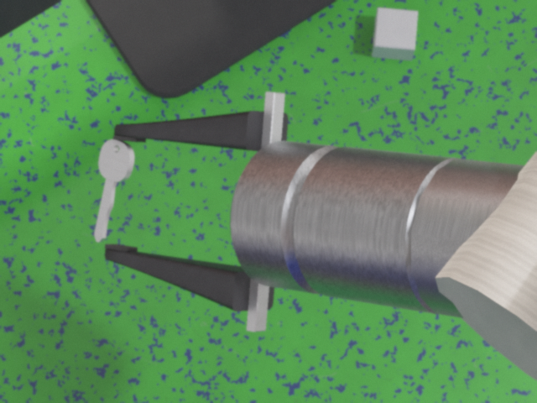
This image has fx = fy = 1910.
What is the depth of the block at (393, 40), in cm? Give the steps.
True span ≈ 3.6 cm
Edges: (392, 58), (397, 9)
Apparent span = √((397 - 392)² + (58 - 9)²) = 49 px
Depth = focal length · true span / apparent span = 1910 · 3.6 / 49 = 140.3 cm
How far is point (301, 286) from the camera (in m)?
0.890
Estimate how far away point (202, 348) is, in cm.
134.3
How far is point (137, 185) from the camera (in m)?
1.367
